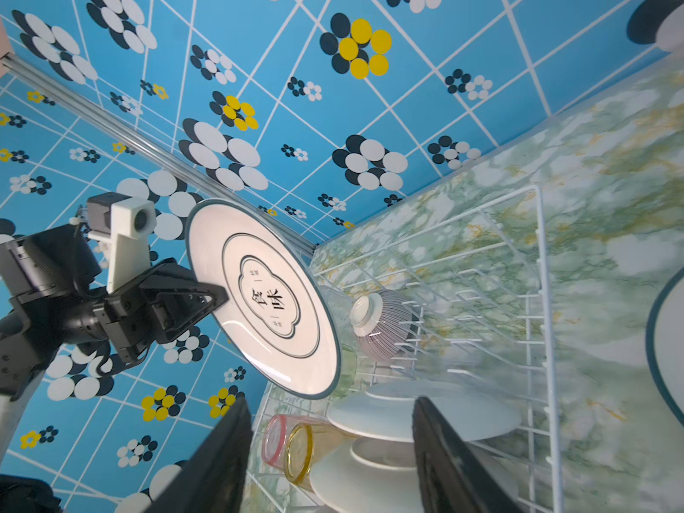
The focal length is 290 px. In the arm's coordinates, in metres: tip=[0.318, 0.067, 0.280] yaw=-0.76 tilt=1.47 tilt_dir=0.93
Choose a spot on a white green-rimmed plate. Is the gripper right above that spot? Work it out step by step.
White green-rimmed plate: at (265, 297)
Where the gripper would land: below the picture
Gap right in the picture ~ -0.091 m
Gap up in the picture ~ 0.126 m
Picture right, in the arm's axes = (cos(yaw), sin(yaw)) = (cos(-0.76), sin(-0.76)) = (0.725, -0.689)
Picture up, in the arm's axes = (-sin(yaw), cos(yaw)) = (0.689, 0.725)
Move = gap right * picture right + gap up * picture up = -0.091 * (0.725, -0.689) + 0.126 * (0.689, 0.725) = (0.021, 0.154) m
Goal = tip + move = (0.318, 0.067) + (0.021, 0.154) = (0.339, 0.221) m
Length of the move = sqrt(0.021**2 + 0.154**2) = 0.155 m
Lined up (within 0.02 m)? 0.155 >= 0.02, so no
